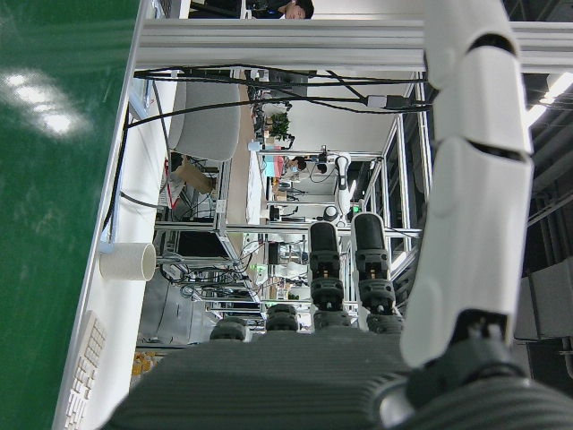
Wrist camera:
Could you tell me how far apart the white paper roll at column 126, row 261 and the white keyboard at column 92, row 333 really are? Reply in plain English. Around 6.1 in, point to point.
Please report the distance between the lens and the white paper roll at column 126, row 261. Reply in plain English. About 34.5 in.
